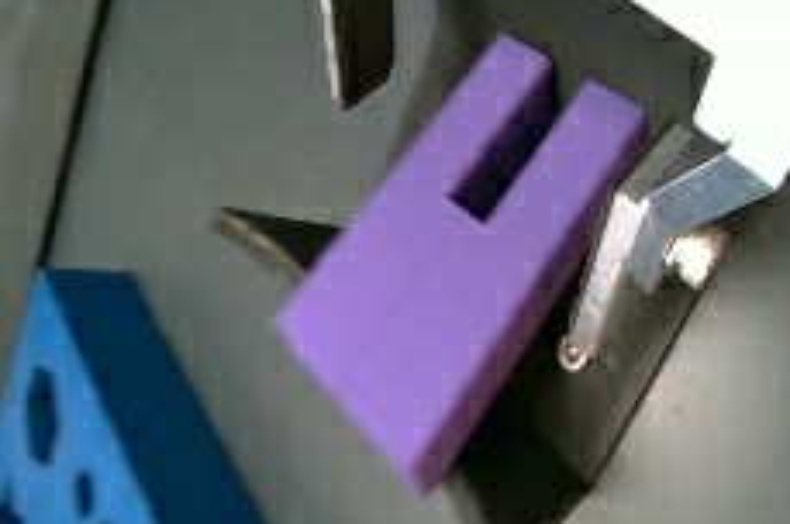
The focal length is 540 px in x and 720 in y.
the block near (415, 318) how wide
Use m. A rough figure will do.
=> I'd put it at 0.05 m.
